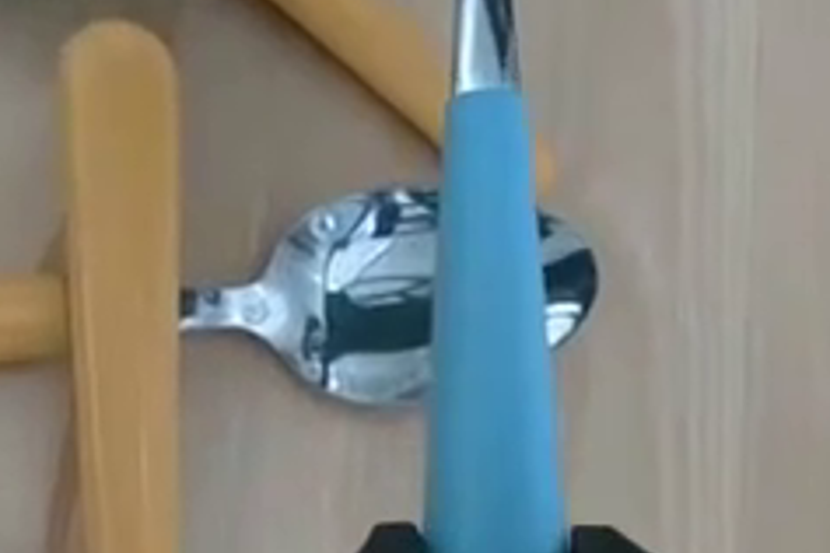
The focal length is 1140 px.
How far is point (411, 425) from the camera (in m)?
0.213
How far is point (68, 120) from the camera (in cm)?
17.9
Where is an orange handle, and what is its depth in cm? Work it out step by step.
Position in the image: (120, 85)
Endpoints: (71, 325), (176, 325)
Apparent size = 176 - 71 = 105 px
Actual size ≈ 1.6 cm
Distance = focal length × actual size / apparent size = 1140 × 1.6 / 105 = 17.4 cm
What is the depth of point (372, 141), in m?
0.223
